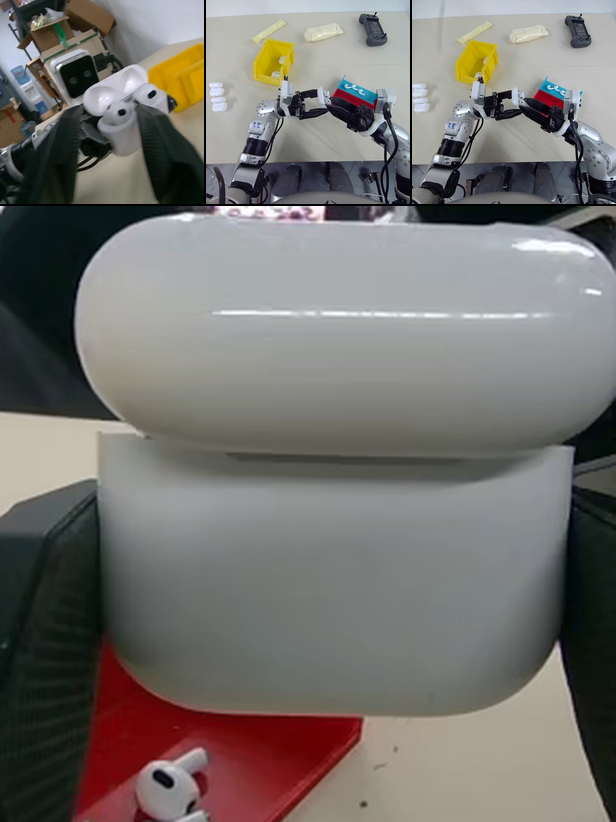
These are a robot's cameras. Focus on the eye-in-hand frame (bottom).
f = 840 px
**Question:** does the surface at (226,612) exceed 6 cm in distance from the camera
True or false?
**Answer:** true

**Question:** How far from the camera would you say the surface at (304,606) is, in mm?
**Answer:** 85 mm

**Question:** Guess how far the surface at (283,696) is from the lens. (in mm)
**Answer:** 89 mm

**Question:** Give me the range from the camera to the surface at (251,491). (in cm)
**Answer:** 8.4 cm

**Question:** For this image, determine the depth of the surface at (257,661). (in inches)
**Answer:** 3.4 in

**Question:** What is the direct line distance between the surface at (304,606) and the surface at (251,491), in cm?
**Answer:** 1.3 cm

